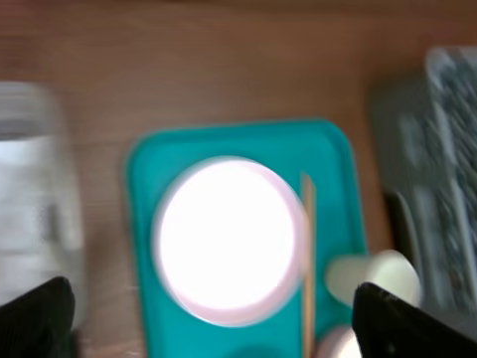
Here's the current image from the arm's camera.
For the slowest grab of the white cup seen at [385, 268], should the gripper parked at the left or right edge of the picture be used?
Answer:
Left.
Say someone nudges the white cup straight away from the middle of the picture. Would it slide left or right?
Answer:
Right.
